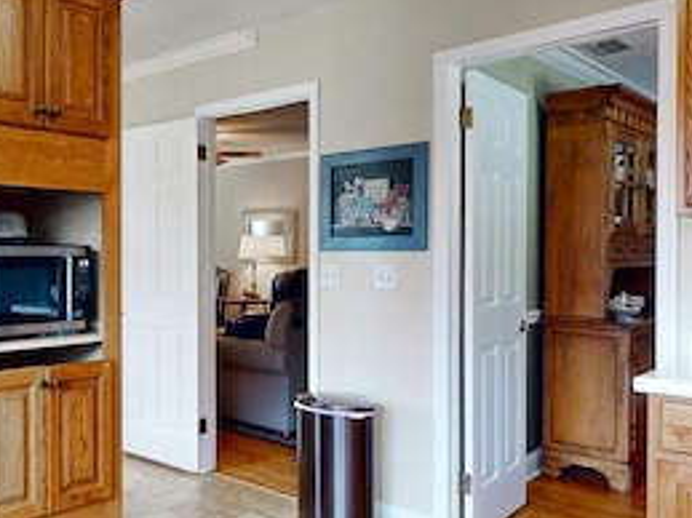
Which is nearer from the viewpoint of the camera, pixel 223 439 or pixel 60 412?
pixel 60 412

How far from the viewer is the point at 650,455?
232cm

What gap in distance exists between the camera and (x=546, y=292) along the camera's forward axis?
4.56m

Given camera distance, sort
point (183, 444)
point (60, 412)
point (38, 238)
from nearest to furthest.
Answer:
1. point (60, 412)
2. point (38, 238)
3. point (183, 444)

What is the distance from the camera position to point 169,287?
4073 mm

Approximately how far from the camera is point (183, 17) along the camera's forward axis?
3639mm

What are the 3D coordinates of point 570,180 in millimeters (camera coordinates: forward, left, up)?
(4444, -1217, 450)

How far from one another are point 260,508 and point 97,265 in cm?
178

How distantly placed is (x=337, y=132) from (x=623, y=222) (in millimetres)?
1984

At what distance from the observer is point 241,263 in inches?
357

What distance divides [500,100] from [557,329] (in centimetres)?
154

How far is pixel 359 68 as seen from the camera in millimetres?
3507

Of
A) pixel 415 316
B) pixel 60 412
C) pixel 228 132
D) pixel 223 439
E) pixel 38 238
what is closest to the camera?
pixel 60 412

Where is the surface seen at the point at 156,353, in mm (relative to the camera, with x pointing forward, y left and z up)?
(4138, 1178, -582)

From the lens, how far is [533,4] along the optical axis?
304 cm

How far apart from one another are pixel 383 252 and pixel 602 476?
2.01 m

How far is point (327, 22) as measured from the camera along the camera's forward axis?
3602 mm

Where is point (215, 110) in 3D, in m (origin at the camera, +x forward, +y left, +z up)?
(4.00, 0.78, 0.85)

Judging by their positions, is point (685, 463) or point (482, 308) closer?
point (685, 463)

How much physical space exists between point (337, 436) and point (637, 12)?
2005 millimetres

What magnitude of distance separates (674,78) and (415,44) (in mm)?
1054

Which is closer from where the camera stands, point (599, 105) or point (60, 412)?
point (60, 412)

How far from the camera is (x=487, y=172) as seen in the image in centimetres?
350
